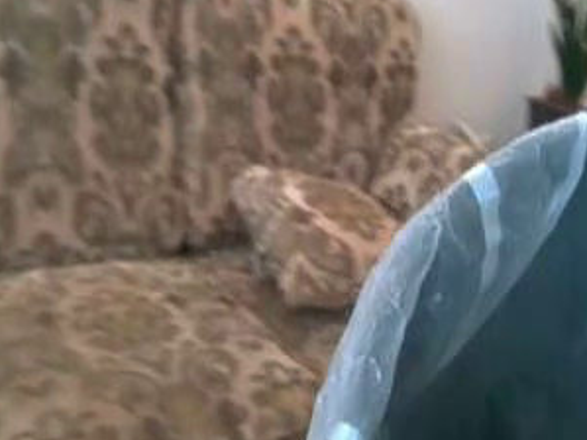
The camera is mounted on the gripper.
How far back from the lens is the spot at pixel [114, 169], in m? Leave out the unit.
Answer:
1.387
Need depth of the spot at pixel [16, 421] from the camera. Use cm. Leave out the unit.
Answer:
87.4
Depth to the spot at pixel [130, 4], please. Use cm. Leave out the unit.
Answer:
139.1
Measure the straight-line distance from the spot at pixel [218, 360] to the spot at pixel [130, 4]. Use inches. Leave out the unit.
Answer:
25.8
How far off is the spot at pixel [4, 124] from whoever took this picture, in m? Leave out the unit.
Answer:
1.261
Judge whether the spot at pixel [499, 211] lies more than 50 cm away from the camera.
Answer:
no
